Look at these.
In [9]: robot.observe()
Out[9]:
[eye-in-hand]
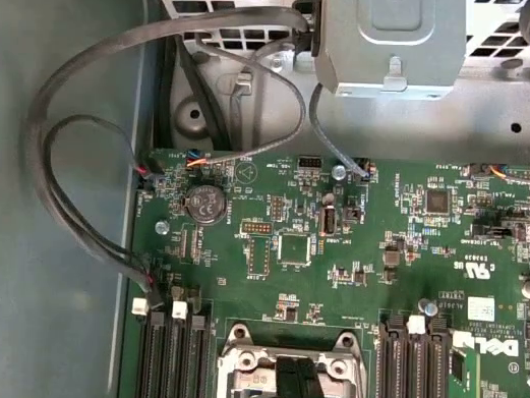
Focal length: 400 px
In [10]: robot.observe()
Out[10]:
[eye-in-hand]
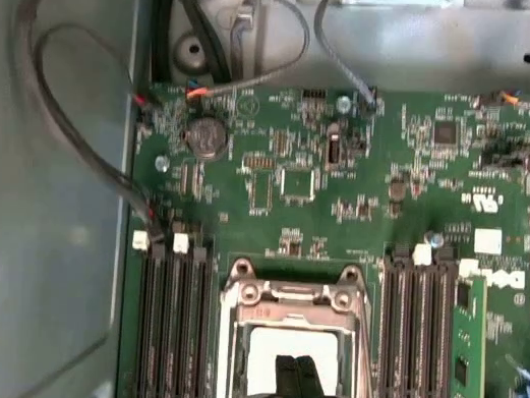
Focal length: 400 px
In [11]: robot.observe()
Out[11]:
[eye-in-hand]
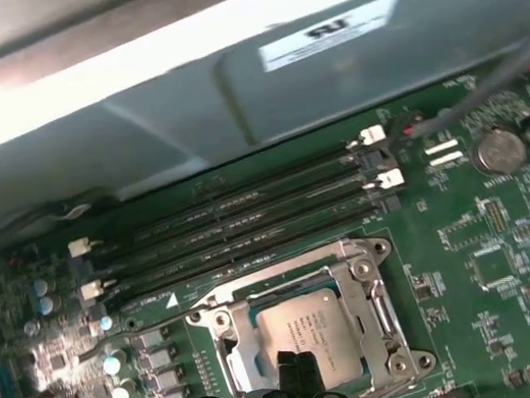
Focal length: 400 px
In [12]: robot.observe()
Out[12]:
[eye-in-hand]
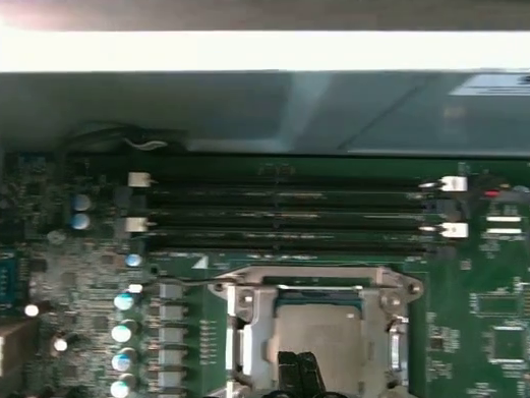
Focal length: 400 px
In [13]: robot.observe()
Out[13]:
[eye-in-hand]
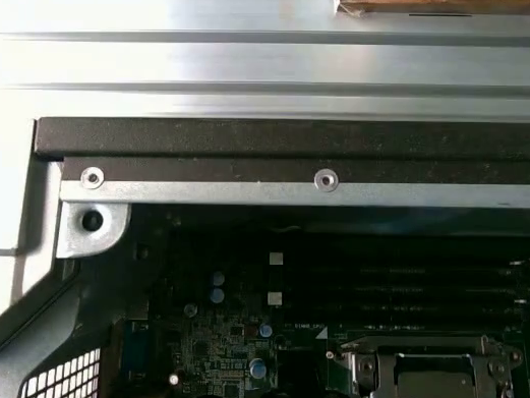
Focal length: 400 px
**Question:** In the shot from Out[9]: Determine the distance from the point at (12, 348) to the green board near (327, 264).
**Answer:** In the real scene, the point at (12, 348) and the green board near (327, 264) are separated by 14 centimeters, point to point.

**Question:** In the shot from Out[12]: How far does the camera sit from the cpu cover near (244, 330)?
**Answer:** The scene depth at the cpu cover near (244, 330) is 19 centimeters.

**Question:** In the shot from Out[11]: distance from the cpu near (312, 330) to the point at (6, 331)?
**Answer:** The distance from the cpu near (312, 330) to the point at (6, 331) is 15 centimeters.

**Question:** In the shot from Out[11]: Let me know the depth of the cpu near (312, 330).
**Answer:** Relative to the camera, the cpu near (312, 330) sits at a depth of 19 centimeters.

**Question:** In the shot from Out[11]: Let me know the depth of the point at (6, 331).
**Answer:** The camera sees the point at (6, 331) at a depth of 20 centimeters.

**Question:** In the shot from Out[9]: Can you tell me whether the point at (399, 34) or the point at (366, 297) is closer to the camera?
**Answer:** Looking at the point at (399, 34) and the point at (366, 297), the camera sits closer to the point at (399, 34).

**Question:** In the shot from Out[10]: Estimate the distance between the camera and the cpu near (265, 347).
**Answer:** In camera coordinates, the cpu near (265, 347) has a depth of 20 centimeters.

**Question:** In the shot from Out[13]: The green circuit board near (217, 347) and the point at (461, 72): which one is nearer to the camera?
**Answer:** Of the green circuit board near (217, 347) and the point at (461, 72), nearest the camera position is the green circuit board near (217, 347).

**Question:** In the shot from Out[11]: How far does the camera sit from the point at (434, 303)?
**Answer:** The point at (434, 303) lies at roughly 19 centimeters from the camera.

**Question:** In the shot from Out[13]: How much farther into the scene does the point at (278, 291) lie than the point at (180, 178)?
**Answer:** Subtracting the depth of the point at (180, 178) from that of the point at (278, 291) gives 13 centimeters.

